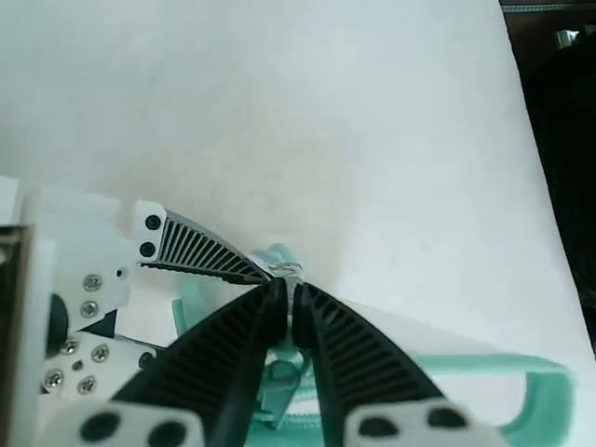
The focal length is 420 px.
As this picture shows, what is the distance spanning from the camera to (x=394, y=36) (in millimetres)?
390

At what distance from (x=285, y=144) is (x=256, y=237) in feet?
0.261

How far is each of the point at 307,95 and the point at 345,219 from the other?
4.30 inches

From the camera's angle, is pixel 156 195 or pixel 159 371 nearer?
pixel 159 371

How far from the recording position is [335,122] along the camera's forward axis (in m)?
0.361

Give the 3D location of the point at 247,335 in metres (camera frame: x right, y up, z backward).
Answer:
(-0.015, -0.028, -0.104)

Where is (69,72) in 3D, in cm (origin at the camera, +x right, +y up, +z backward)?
(-16.2, 10.3, -28.6)

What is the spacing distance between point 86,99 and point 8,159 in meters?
0.063

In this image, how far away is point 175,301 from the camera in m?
0.301

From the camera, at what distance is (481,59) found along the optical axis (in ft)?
1.402

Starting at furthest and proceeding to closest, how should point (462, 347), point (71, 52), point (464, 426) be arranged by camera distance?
point (462, 347) > point (71, 52) > point (464, 426)

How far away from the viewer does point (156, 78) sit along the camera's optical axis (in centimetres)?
30.8

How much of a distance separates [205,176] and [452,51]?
274 millimetres

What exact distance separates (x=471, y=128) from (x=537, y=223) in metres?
0.125

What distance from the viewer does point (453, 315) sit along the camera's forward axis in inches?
15.46

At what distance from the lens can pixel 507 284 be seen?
420mm

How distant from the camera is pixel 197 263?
0.596 ft

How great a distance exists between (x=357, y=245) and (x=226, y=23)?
20.7cm

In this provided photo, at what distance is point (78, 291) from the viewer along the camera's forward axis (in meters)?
0.130

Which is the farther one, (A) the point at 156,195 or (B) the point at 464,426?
(A) the point at 156,195

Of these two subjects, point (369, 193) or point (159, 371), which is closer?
point (159, 371)

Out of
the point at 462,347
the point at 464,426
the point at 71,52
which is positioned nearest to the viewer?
the point at 464,426

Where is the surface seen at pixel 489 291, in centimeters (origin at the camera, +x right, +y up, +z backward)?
(17.6, -6.6, -41.0)
